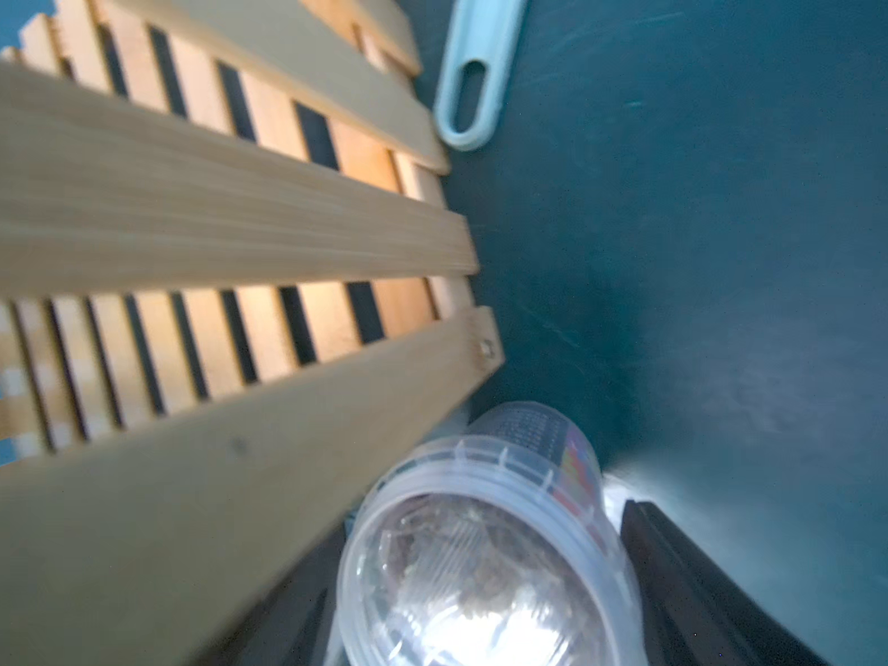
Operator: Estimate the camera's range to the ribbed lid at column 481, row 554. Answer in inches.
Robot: 3.2
